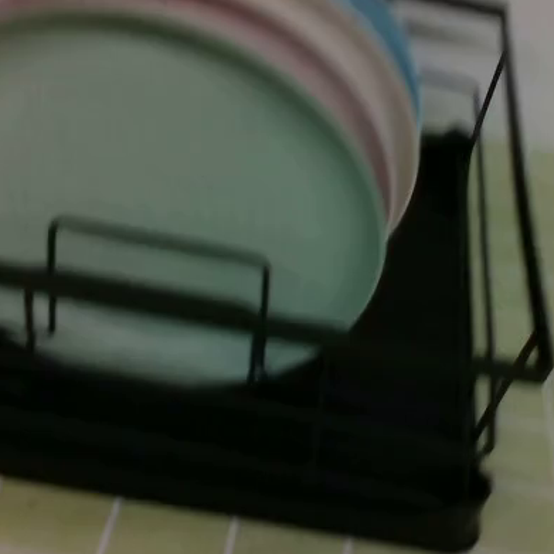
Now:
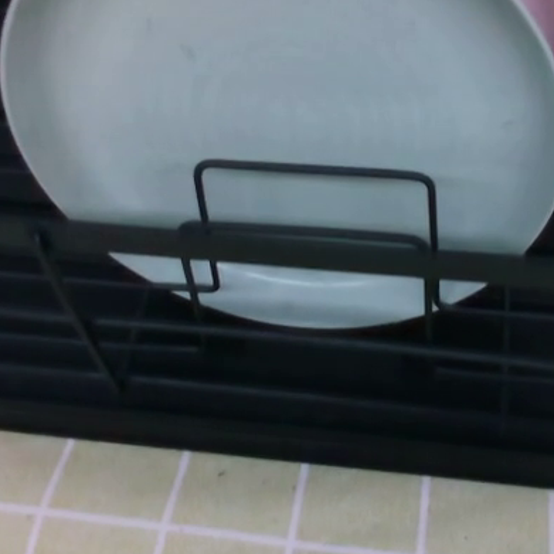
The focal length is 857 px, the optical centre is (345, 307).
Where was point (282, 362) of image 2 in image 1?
[111, 400]
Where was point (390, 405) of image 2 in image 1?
[209, 449]
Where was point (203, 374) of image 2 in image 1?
[30, 403]
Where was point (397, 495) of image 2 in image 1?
[204, 534]
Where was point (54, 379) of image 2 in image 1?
out of view
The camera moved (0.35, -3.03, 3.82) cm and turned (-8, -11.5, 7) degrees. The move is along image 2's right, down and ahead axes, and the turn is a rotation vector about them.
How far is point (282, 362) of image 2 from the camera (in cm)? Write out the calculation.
In image 1: (111, 400)
Lens distortion: small
With the camera's turn undone = (111, 400) rotated by (8, 11.5, -7) degrees = (295, 295)
Shift in y = 295 - 362 = -67 px
Pixels from centre = 295 - 307 = -12 px
Depth = (focal length * move down - pixels from centre * move ahead) / shift = (857 * (-3.03) - (-12) * 3.82) / (-67) = (-2596.71 - (-45.84)) / (-67) = -2550.87 / (-67) = 38.1 cm
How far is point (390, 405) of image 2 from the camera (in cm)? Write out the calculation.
In image 1: (209, 449)
Lens distortion: small
With the camera's turn undone = (209, 449) rotated by (8, 11.5, -7) degrees = (393, 332)
Shift in y = 332 - 405 = -73 px
Pixels from centre = 332 - 307 = 25 px
Depth = (focal length * move down - pixels from centre * move ahead) / shift = (857 * (-3.03) - 25 * 3.82) / (-73) = (-2596.71 - 95.5) / (-73) = -2692.21 / (-73) = 36.9 cm
